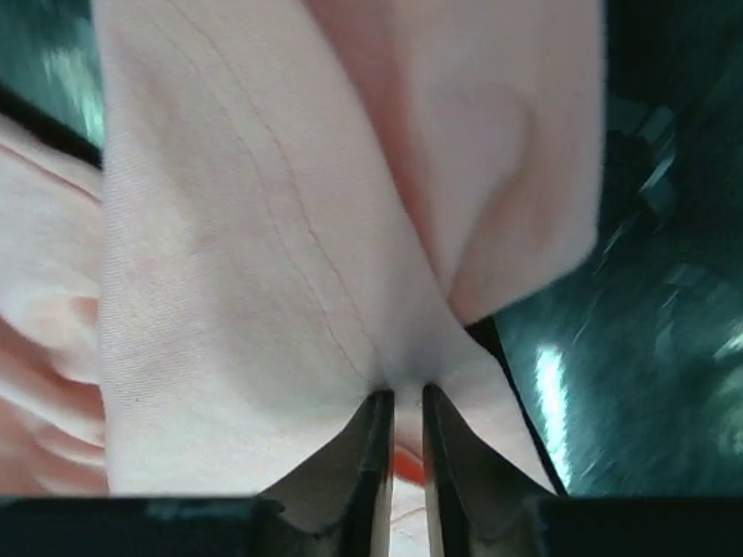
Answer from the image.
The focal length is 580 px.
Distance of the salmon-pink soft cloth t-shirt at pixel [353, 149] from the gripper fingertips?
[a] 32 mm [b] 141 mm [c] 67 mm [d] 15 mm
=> c
